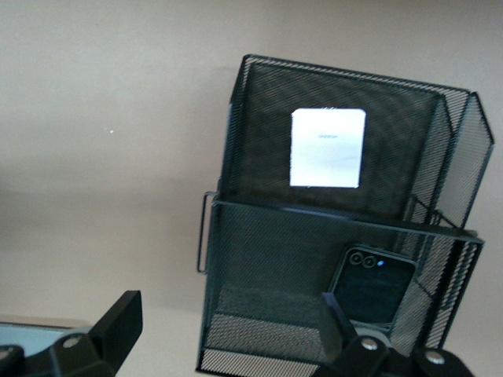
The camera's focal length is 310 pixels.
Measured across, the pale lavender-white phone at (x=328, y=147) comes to 0.076 m.
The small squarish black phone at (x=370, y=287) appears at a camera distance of 0.303 m.
